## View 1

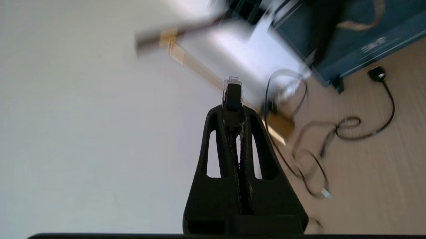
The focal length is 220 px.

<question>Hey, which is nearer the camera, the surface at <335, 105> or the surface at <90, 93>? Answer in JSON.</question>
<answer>{"answer": "surface at <90, 93>"}</answer>
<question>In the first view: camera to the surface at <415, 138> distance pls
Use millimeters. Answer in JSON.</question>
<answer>{"answer_mm": 372}</answer>
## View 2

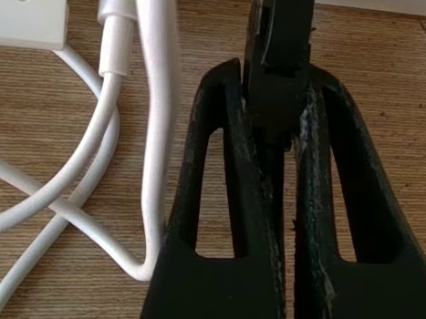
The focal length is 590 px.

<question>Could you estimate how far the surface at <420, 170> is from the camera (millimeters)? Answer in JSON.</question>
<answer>{"answer_mm": 173}</answer>
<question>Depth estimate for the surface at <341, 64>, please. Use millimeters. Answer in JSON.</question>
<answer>{"answer_mm": 173}</answer>
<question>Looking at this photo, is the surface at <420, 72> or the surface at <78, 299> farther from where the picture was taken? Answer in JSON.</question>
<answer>{"answer": "surface at <420, 72>"}</answer>
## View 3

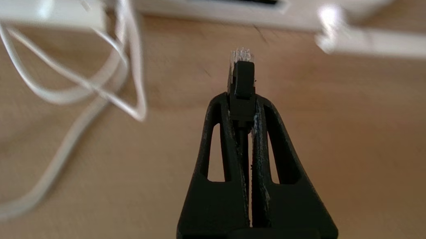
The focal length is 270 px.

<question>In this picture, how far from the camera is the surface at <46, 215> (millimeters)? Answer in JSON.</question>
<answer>{"answer_mm": 148}</answer>
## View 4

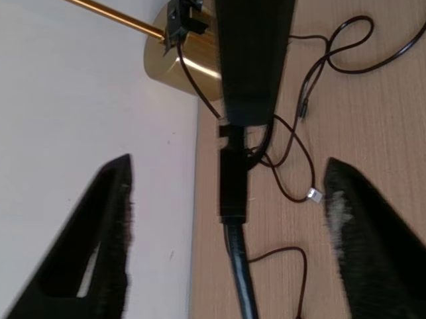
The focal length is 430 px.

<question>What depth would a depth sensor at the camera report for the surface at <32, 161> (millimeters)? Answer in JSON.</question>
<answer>{"answer_mm": 495}</answer>
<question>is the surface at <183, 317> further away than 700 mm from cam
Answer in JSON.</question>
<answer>{"answer": false}</answer>
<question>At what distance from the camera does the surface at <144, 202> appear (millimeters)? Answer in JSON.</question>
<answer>{"answer_mm": 575}</answer>
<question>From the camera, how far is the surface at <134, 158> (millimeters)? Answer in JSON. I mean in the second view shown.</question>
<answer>{"answer_mm": 155}</answer>
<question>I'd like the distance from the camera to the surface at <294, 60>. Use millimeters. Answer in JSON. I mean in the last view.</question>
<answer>{"answer_mm": 542}</answer>
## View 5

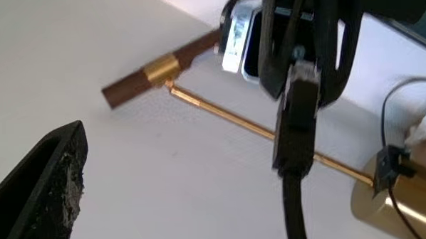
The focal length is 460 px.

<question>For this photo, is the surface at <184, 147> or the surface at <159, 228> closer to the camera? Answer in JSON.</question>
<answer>{"answer": "surface at <159, 228>"}</answer>
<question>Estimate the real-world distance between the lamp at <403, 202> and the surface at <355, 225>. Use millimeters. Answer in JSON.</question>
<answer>{"answer_mm": 92}</answer>
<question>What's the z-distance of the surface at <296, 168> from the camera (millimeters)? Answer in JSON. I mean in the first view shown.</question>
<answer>{"answer_mm": 555}</answer>
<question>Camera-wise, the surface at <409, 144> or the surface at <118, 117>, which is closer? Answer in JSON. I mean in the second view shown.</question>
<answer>{"answer": "surface at <118, 117>"}</answer>
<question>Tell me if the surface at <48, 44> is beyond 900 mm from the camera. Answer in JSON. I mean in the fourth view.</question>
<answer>{"answer": false}</answer>
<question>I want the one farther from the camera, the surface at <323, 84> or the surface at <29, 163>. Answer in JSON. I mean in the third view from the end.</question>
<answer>{"answer": "surface at <323, 84>"}</answer>
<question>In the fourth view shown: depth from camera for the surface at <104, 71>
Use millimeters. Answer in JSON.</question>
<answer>{"answer_mm": 592}</answer>
